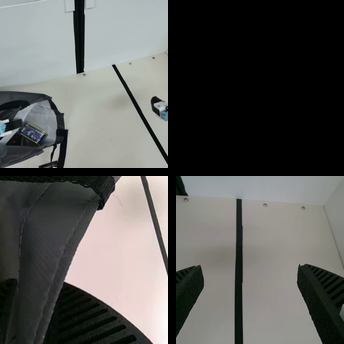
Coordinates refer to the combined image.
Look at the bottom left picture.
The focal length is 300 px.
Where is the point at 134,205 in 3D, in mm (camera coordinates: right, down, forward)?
(89, -97, 541)

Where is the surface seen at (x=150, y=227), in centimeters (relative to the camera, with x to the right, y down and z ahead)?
(12.2, -6.0, 56.4)

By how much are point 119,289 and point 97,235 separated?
0.094m

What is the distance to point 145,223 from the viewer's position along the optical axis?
55.4 centimetres

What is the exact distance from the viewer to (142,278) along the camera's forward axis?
1.719 feet

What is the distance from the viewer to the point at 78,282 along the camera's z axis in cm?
41.8

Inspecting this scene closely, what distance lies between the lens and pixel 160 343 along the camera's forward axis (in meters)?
0.534

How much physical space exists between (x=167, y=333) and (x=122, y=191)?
26.8 centimetres

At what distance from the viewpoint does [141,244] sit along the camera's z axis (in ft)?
1.763

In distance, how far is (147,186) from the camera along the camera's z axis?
579mm

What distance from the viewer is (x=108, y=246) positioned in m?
0.474

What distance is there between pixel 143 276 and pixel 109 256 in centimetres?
9.0

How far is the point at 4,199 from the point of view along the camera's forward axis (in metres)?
0.248

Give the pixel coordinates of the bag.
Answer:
[47,243]

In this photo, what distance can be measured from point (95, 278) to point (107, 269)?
1.22 inches
